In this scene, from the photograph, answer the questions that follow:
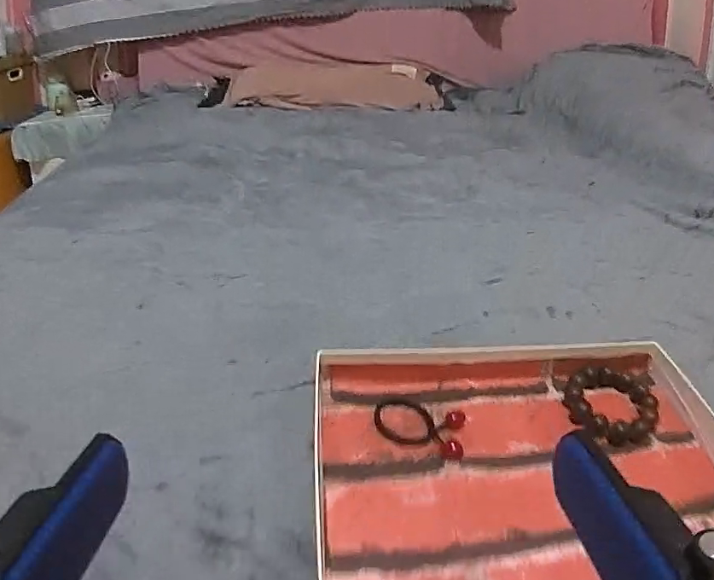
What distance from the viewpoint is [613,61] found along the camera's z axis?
1.51 m

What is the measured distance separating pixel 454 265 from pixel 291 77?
1235 millimetres

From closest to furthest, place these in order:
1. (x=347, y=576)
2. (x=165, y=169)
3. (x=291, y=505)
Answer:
(x=347, y=576) < (x=291, y=505) < (x=165, y=169)

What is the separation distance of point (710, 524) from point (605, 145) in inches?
41.86

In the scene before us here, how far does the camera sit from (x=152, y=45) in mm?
1646

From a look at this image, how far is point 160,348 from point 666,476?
463mm

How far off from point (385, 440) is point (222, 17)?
167.0 cm

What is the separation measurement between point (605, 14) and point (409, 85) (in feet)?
2.95

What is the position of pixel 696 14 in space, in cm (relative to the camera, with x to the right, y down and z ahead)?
(127.2, -100.7, 145.3)

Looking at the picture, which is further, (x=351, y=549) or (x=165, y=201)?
(x=165, y=201)

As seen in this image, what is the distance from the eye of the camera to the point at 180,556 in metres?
0.29

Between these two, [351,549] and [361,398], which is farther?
[361,398]

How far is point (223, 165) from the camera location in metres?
0.97

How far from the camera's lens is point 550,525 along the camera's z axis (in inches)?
12.54

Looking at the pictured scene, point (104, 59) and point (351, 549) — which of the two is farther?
point (104, 59)

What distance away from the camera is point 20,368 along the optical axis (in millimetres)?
426

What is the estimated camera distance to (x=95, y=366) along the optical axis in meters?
0.44

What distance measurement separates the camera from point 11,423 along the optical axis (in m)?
0.36

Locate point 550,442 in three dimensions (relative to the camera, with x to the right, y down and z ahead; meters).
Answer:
(0.155, 0.122, 0.389)

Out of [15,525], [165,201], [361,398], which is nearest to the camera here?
[15,525]

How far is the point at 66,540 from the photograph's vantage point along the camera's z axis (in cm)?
7.6

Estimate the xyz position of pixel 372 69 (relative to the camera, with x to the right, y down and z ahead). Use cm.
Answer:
(5.6, -75.0, 168.4)

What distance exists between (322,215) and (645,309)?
467mm
